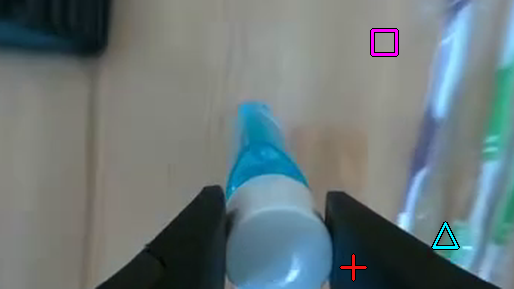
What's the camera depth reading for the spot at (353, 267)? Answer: The spot at (353, 267) sits about 0.082m away.
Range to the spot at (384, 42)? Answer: Estimated at 0.260m.
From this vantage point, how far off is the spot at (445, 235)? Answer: Approximately 0.271m.
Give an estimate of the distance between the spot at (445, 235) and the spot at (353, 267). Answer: It's about 0.210m.
